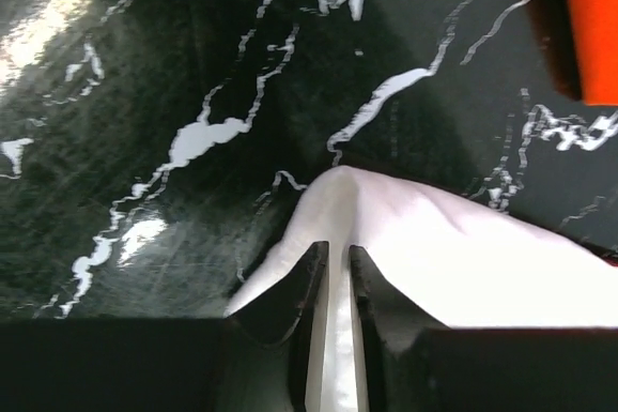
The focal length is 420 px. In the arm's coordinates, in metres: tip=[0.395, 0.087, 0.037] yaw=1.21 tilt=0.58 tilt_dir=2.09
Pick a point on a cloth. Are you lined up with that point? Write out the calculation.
Cloth: pixel (478, 268)
Where the gripper would land: (324, 237)
Offset right in the image ~ 0.077 m
Offset up in the image ~ -0.032 m
Image right, in the arm's axes = (cos(yaw), sin(yaw)) = (cos(1.21), sin(1.21)) = (0.353, 0.936)
Image up, in the arm's axes = (-sin(yaw), cos(yaw)) = (-0.936, 0.353)
Move = offset right * image right + offset up * image up = 0.077 * (0.353, 0.936) + (-0.032) * (-0.936, 0.353) = (0.057, 0.061) m
Target = tip + move = (0.395, 0.087) + (0.057, 0.061) = (0.452, 0.148) m
Distance to move = sqrt(0.057**2 + 0.061**2) = 0.083 m
Lined up (within 0.02 m)? 0.083 >= 0.02, so no
